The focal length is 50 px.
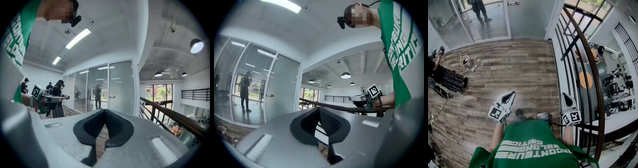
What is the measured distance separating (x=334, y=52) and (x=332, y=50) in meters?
0.12

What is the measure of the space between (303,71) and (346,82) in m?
5.57

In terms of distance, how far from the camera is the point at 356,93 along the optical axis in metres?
4.98

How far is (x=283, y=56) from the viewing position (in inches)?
50.95

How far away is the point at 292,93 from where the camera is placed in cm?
146.6

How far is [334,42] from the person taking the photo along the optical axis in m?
1.19

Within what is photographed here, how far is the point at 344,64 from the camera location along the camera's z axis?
3.39 metres

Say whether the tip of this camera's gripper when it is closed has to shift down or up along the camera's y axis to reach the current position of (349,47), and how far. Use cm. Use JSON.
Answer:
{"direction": "up", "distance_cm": 81.3}

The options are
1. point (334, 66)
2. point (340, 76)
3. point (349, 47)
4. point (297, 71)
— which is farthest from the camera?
point (340, 76)

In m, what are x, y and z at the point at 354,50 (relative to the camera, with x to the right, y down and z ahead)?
(0.792, -0.710, 0.853)

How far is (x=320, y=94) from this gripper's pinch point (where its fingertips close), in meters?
6.92

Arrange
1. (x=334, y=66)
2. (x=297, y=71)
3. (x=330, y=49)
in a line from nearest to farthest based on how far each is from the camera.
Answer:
1. (x=330, y=49)
2. (x=297, y=71)
3. (x=334, y=66)

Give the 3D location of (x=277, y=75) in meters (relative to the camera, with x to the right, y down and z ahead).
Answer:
(-1.184, -0.215, 1.176)

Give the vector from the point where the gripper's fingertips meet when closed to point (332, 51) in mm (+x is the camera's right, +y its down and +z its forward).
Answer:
(333, -868, 1025)

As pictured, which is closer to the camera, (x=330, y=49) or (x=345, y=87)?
(x=330, y=49)

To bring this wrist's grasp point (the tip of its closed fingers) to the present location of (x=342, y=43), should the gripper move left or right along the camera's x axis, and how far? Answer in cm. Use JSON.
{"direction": "right", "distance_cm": 57.2}

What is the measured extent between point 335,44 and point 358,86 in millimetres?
5934

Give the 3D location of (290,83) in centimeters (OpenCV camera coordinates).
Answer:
(-91.2, 2.3, 144.3)

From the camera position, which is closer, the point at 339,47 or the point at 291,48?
the point at 339,47

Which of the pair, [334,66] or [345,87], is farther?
[345,87]

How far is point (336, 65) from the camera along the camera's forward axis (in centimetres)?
381.2

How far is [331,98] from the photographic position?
6.59 m

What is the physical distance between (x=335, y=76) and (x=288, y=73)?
5165 millimetres

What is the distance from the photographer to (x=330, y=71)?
14.163 ft

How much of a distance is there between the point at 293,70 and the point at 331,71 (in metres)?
3.58

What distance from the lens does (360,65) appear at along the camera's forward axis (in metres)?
3.41

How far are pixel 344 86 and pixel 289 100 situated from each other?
20.379 feet
